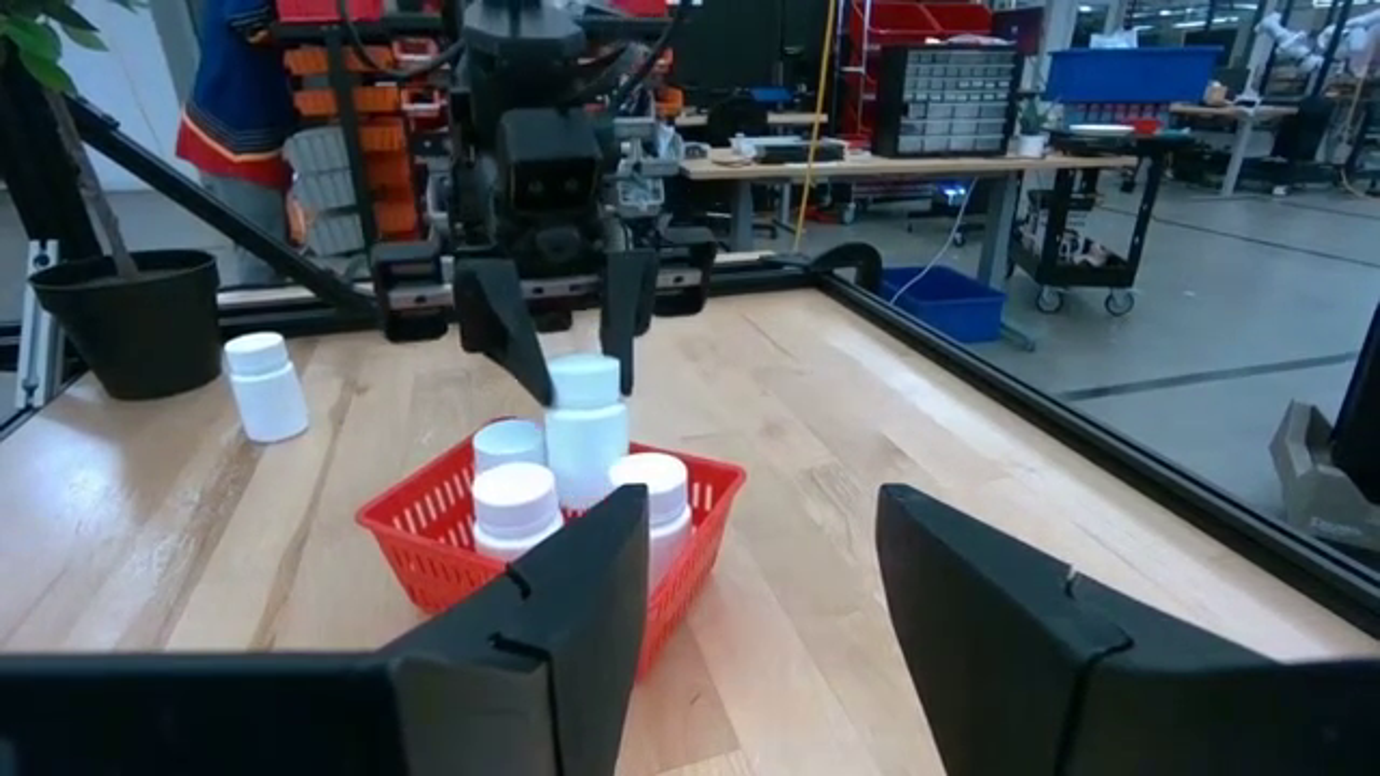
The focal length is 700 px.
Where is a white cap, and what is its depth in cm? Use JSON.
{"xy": [587, 369], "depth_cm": 32.3}
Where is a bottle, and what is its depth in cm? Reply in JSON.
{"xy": [270, 402], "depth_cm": 47.1}
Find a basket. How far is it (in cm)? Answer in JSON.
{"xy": [419, 539], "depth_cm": 29.7}
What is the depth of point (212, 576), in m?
0.357
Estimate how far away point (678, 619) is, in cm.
32.4
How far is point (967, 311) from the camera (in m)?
2.769
